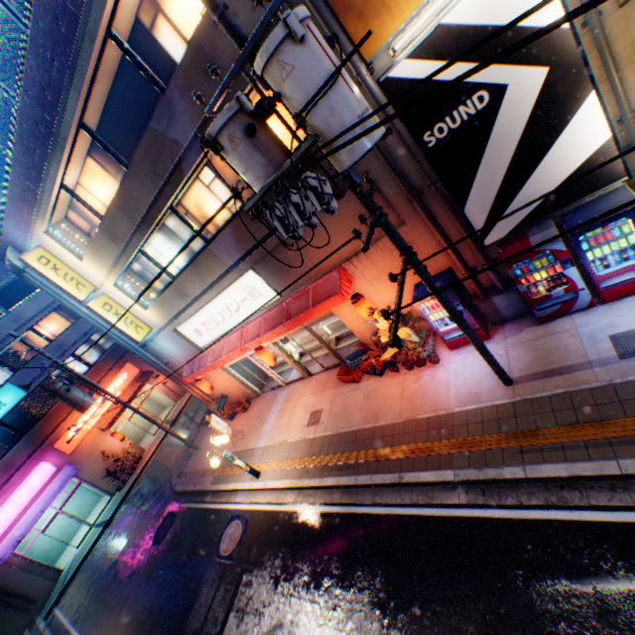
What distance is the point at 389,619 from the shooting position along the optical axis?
6047 millimetres

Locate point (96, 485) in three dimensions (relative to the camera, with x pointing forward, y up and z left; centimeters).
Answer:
(2141, -1134, 1488)

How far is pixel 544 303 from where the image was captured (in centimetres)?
749

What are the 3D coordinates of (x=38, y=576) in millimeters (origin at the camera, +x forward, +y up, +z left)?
(17938, -14658, 15779)

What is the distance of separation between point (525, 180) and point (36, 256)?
16527 mm

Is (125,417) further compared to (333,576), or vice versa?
(125,417)

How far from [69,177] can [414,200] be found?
11282mm

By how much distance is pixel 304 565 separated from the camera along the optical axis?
26.7 feet

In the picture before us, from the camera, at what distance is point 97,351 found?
80.3ft

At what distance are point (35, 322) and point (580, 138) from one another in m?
29.4

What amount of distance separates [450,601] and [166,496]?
15.6 meters

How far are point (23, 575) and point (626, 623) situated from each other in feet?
86.8

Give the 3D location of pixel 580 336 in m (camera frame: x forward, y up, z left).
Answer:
(6.95, -0.42, -5.76)

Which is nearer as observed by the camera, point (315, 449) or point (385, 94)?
point (385, 94)

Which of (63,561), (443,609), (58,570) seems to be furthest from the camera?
(63,561)

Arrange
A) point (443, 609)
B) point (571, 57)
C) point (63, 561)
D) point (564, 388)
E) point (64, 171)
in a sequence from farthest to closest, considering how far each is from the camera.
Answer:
point (63, 561)
point (64, 171)
point (564, 388)
point (443, 609)
point (571, 57)

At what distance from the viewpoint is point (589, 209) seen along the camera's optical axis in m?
6.38

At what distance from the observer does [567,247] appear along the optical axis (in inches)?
288

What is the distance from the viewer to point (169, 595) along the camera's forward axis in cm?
1101

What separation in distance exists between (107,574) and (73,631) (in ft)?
6.58

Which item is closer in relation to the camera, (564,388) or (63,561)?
(564,388)

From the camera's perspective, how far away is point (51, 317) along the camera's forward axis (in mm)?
23219

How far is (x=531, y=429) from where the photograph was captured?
6375mm
